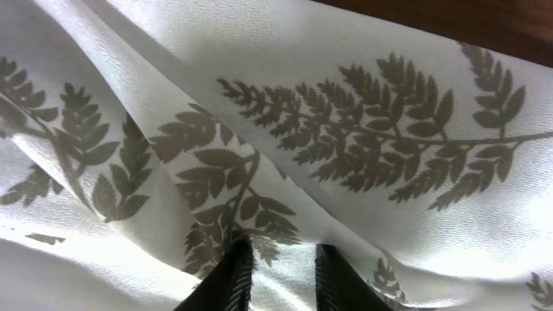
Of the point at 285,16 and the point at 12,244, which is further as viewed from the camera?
the point at 12,244

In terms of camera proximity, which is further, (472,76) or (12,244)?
(12,244)

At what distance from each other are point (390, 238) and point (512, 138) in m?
0.045

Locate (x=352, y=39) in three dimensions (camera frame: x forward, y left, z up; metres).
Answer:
(0.075, -0.020, 0.031)

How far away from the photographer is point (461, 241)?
8.7 cm

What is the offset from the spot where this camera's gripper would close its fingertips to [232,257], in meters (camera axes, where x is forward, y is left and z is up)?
(-0.012, 0.013, 0.003)

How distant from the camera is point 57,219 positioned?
0.092m

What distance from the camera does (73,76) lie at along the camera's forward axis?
3.22 inches

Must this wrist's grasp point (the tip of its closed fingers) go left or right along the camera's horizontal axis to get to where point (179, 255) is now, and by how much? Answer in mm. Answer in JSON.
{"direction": "left", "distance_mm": 32}

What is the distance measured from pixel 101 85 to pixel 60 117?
0.052 feet

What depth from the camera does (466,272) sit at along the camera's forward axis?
0.299 ft

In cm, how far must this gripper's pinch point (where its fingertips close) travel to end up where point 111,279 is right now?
6.2

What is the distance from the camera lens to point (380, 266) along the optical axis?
0.299 feet

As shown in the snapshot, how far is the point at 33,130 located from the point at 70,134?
10 millimetres

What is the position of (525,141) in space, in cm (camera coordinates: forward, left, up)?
(7.9, -7.1, 0.4)

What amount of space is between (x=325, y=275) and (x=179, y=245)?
48 mm

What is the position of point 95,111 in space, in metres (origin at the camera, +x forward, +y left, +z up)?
(0.084, 0.055, 0.013)

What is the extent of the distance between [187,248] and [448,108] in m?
0.091

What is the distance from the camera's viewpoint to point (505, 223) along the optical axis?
0.278 ft

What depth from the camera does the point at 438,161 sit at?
0.083 metres

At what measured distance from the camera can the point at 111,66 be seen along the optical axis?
7.9cm

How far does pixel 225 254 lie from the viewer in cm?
9.0

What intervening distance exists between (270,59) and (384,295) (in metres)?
0.083
